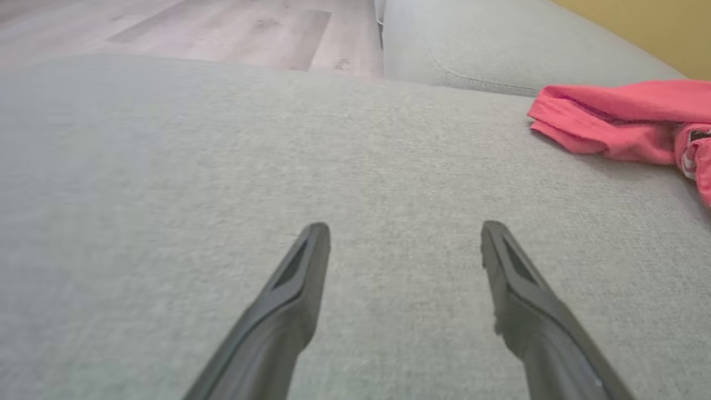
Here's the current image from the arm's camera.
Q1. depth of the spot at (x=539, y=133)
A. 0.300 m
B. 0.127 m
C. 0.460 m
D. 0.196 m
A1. A.

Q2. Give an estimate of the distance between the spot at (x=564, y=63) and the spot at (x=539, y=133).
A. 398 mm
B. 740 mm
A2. A.

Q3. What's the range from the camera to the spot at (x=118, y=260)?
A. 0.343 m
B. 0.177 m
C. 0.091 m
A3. B.

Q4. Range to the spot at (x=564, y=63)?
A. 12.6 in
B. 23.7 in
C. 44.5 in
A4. B.

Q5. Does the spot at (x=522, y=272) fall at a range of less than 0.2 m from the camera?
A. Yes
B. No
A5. A.

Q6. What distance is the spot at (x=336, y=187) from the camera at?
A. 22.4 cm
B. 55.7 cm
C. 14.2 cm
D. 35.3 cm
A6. A.

